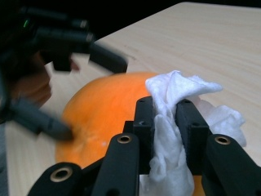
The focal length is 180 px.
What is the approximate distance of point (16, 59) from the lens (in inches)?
6.16

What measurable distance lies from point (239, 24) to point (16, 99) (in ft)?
1.432

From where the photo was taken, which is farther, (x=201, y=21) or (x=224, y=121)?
(x=201, y=21)

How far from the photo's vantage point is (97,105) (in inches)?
4.36

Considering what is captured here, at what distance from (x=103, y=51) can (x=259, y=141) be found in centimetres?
17.9

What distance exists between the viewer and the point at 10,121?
0.118 m

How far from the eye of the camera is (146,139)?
0.074m

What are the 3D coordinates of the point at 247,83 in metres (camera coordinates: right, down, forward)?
(0.164, -0.020, 0.234)

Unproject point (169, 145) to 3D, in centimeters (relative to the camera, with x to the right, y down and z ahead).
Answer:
(1.8, 2.2, 8.0)

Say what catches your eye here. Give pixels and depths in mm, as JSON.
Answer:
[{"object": "white tissue", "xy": [172, 135], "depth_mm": 82}]

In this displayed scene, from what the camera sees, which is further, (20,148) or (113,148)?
(20,148)

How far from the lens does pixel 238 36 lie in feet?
1.106

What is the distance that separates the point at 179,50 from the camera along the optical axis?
35.4 cm

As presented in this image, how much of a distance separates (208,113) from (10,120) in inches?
4.88

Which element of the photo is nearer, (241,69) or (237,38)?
(241,69)

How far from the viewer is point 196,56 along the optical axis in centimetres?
32.1

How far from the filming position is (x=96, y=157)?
0.304 feet

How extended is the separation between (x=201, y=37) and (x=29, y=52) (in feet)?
1.102
